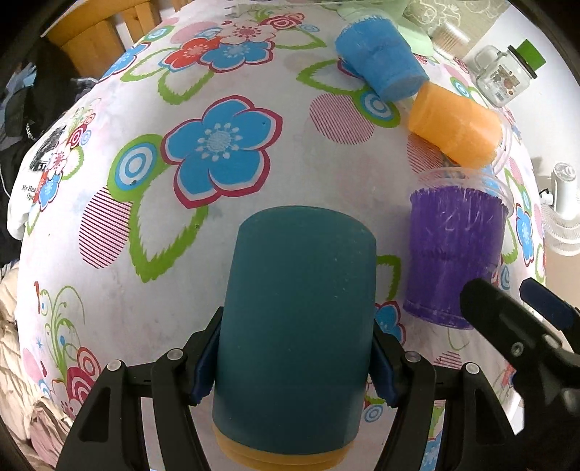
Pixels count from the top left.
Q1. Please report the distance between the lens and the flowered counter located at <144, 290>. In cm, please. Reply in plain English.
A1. The flowered counter located at <144, 290> lies at roughly 11.8 cm from the camera.

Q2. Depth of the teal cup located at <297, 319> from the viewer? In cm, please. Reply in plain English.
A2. The camera is separated from the teal cup located at <297, 319> by 7.0 cm.

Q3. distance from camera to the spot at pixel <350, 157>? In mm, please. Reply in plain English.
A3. The spot at pixel <350, 157> lies at roughly 146 mm from the camera.

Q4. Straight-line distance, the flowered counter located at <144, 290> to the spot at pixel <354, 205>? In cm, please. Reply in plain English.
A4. The estimated distance from the spot at pixel <354, 205> to the flowered counter located at <144, 290> is 14.8 cm.

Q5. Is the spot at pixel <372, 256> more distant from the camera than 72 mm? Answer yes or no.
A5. yes

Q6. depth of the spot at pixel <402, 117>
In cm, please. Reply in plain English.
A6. Along the camera's viewing axis, the spot at pixel <402, 117> is 16.0 cm out.

